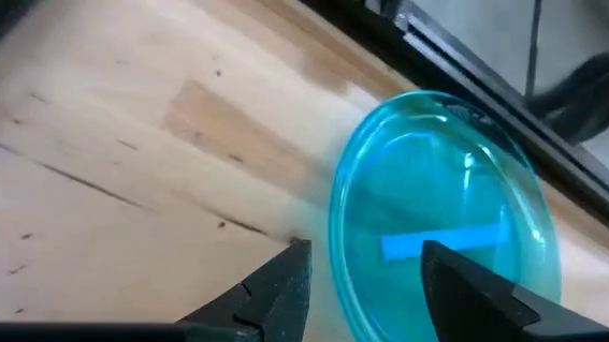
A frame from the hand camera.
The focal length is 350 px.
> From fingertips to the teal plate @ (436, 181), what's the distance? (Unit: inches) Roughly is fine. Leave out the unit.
4
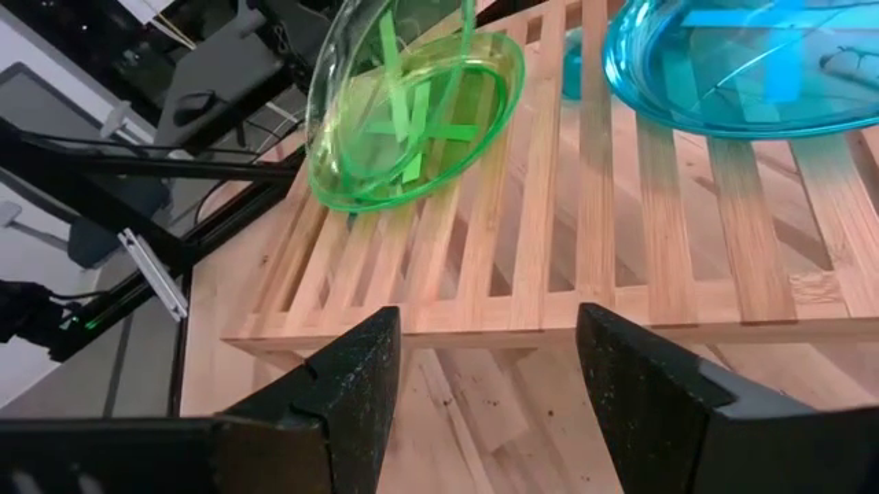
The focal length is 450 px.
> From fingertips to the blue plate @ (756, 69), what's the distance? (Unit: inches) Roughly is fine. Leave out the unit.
7
